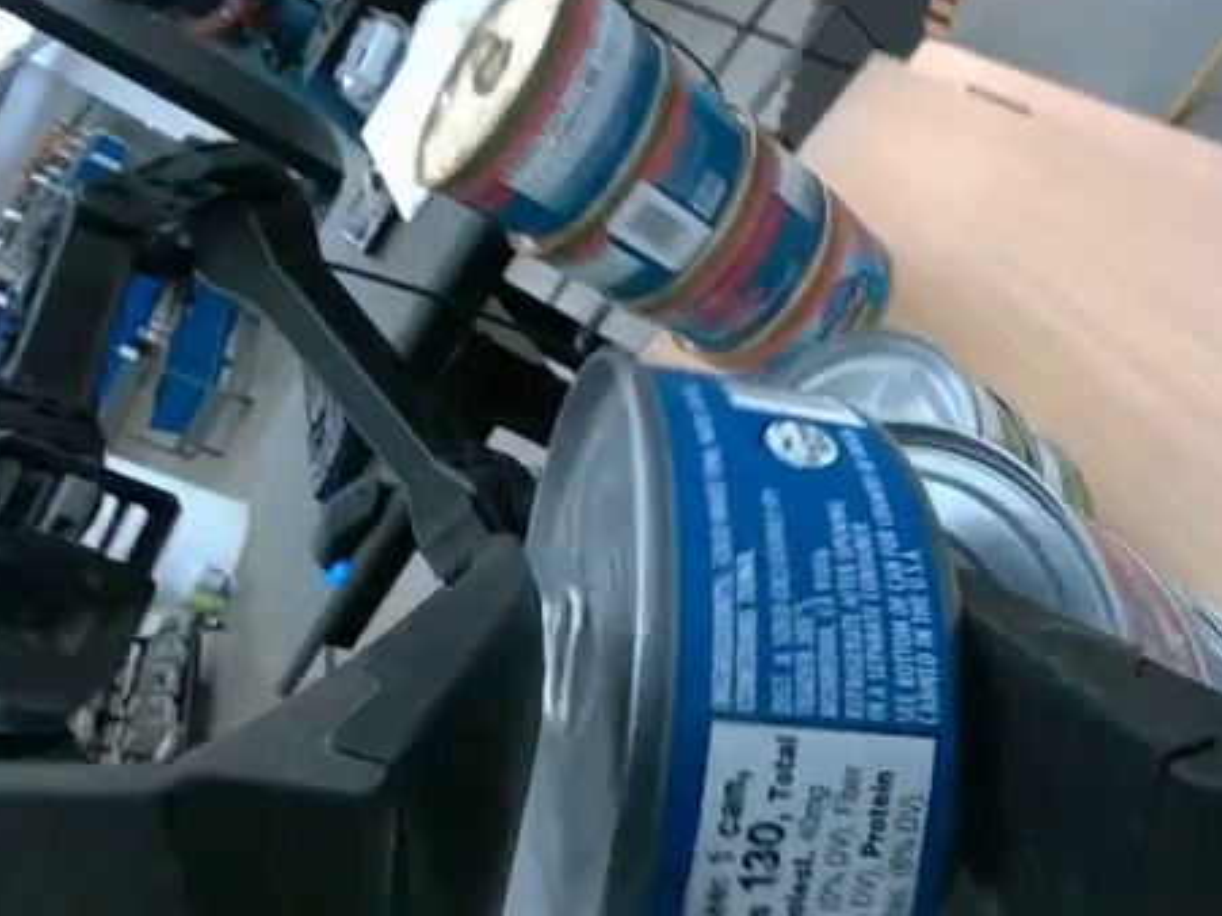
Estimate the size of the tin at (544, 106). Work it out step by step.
Real size: about 7.5 cm
Endpoints: (478, 210), (611, 3)
Size in pixels = sqrt((611 - 478)^2 + (210 - 3)^2) = 246 px
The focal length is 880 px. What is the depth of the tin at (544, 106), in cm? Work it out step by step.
Depth = focal length * real size / size in pixels = 880 * 7.5 / 246 = 26.8 cm
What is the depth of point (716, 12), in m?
2.89
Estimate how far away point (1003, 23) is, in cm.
178.9
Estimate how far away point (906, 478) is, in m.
0.10
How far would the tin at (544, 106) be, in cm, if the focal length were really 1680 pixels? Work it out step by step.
Depth = focal length * real size / size in pixels = 1680 * 7.5 / 246 = 51.2 cm
